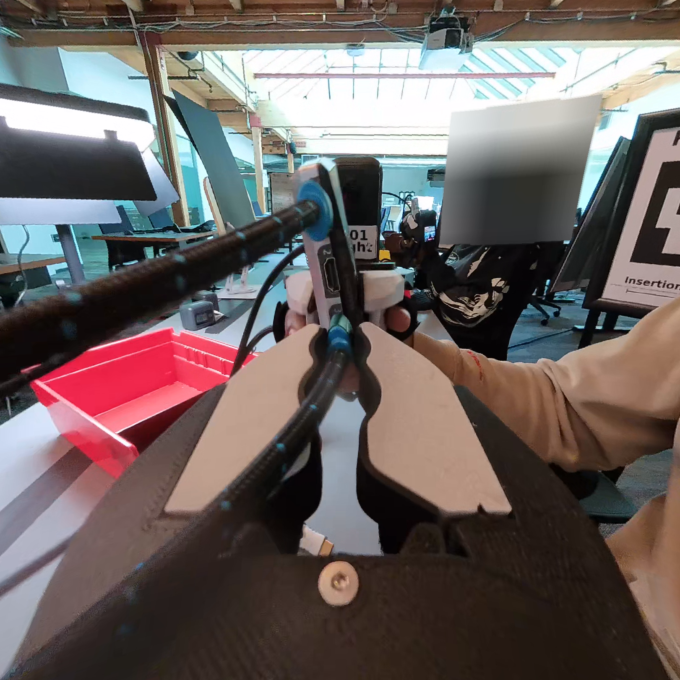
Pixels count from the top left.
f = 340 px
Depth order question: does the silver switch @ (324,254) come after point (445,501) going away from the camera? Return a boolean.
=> True
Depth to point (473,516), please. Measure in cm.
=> Point (473,516) appears at a camera distance of 6.2 centimetres.
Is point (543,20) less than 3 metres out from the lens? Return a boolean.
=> False
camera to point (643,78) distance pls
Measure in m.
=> The z-distance from the camera to point (643,78) is 4.957 metres.
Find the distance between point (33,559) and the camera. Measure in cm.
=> The depth of point (33,559) is 30.5 centimetres.
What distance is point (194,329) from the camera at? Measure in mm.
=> Point (194,329) sits 849 millimetres from the camera.
